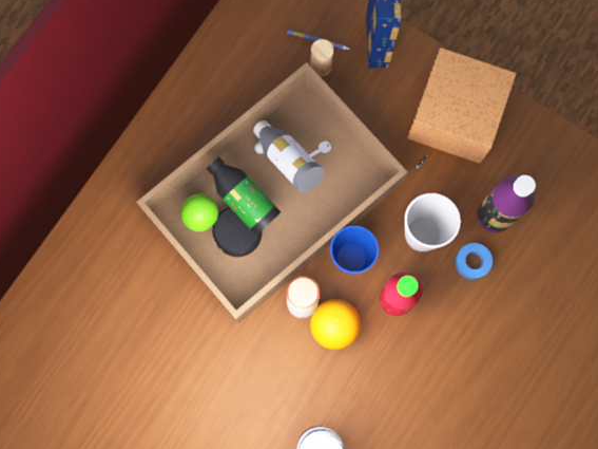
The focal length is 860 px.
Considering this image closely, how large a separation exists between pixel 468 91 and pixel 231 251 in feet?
1.594

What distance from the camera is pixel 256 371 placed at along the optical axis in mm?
1467

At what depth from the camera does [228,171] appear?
4.696ft

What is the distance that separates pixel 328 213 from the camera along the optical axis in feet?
4.994

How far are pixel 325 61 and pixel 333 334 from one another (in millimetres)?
475

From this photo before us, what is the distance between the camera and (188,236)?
151.3cm

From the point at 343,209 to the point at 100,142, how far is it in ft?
1.863

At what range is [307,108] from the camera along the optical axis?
156.4 centimetres

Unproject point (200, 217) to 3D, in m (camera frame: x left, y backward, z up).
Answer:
(0.164, -1.441, 0.012)

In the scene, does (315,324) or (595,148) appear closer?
(315,324)

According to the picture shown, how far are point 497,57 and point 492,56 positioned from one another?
16 millimetres

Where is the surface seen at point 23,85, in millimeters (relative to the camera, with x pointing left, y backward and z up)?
(434, -1362, 219)

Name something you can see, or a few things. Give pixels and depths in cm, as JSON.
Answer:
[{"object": "bottle", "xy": [401, 294], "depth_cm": 134.5}]

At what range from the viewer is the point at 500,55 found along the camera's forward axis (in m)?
2.558

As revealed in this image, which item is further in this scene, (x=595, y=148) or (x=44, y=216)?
(x=44, y=216)

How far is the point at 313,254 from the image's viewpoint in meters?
1.452

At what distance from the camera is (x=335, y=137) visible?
5.092ft

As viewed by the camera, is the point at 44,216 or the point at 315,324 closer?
the point at 315,324
